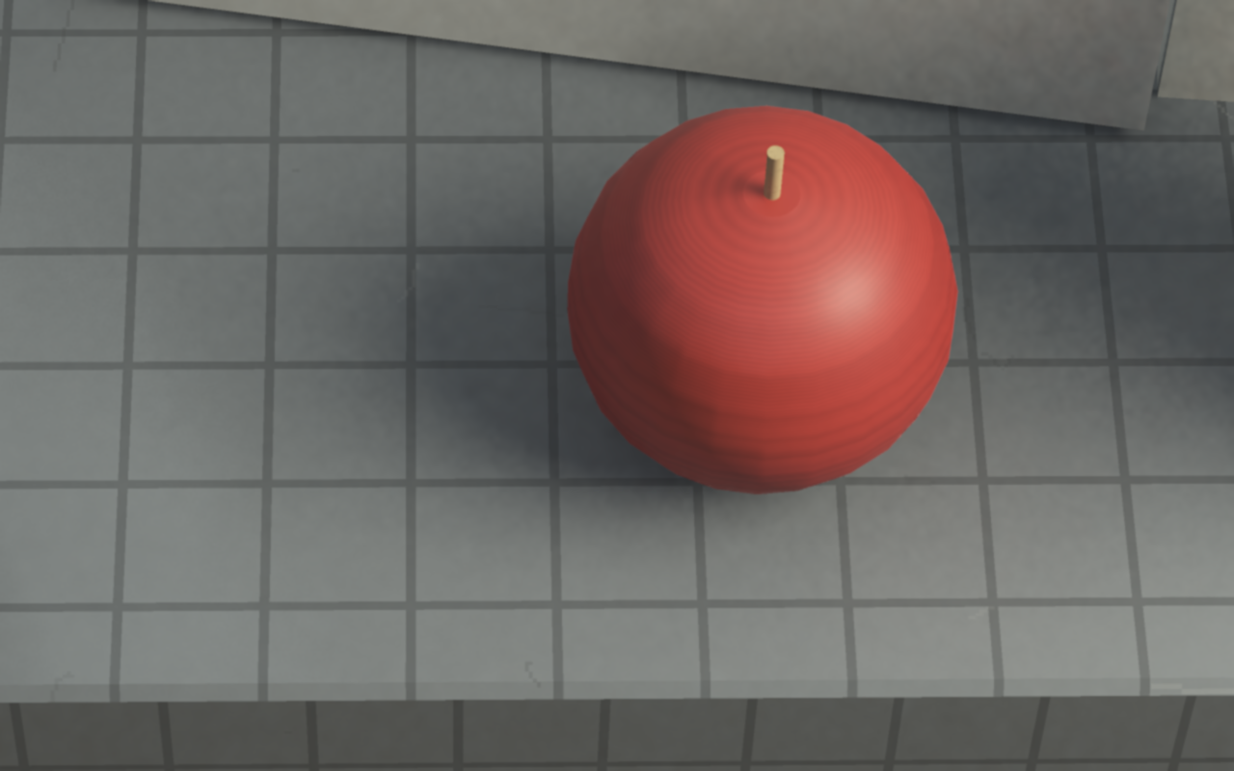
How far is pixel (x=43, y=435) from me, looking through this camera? 73.9 cm
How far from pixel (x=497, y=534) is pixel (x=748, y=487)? 4.2 cm
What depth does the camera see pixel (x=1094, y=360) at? 75.3 cm
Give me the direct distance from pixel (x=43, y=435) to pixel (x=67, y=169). 5.2 cm
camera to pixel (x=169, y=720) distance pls 72.0 cm
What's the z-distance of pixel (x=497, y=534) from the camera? 73.1 cm
